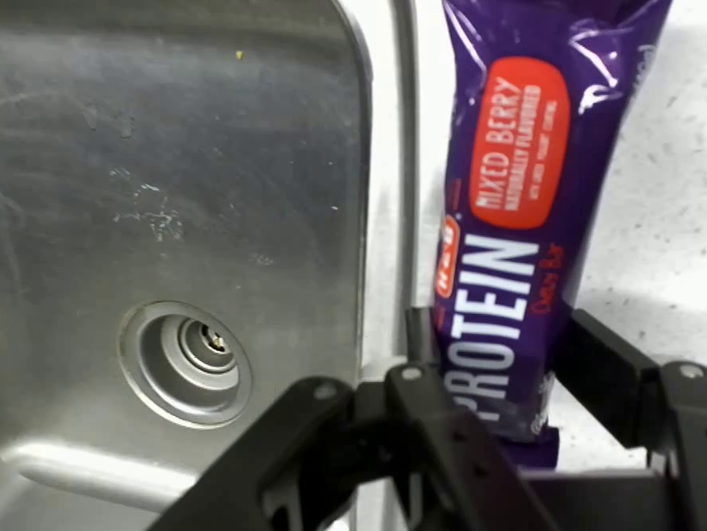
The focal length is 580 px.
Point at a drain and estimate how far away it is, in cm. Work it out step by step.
Pixel: (185, 366)
Opposite edges: (122, 330), (247, 398)
Apparent size = √((247 − 122)² + (398 − 330)²) = 142 px
Physical size ≈ 11.3 cm
Depth = focal length × physical size / apparent size = 580 × 11.3 / 142 = 46.2 cm
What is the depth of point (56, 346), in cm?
47.5
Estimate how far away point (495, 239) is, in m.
0.133
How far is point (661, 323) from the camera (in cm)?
21.4
